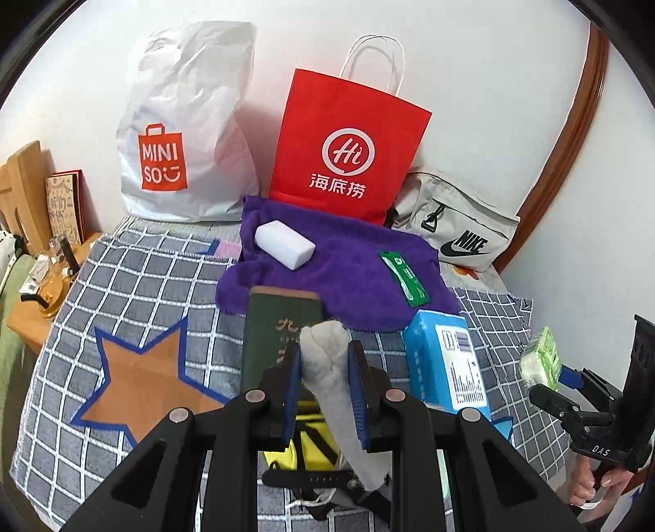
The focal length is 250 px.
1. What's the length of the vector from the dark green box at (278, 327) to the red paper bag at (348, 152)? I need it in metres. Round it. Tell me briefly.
approx 0.30 m
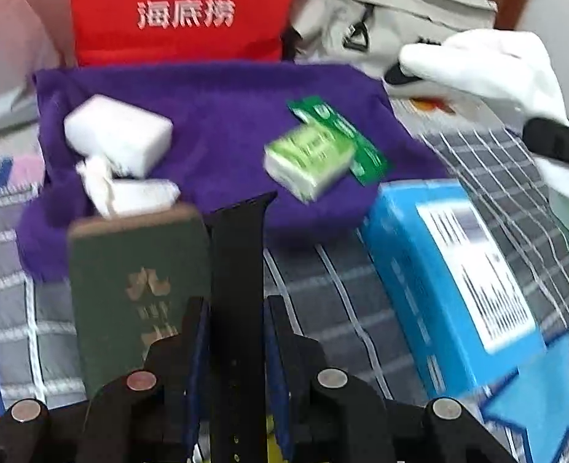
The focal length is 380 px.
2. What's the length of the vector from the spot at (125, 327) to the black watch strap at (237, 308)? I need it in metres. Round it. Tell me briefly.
approx 0.07 m
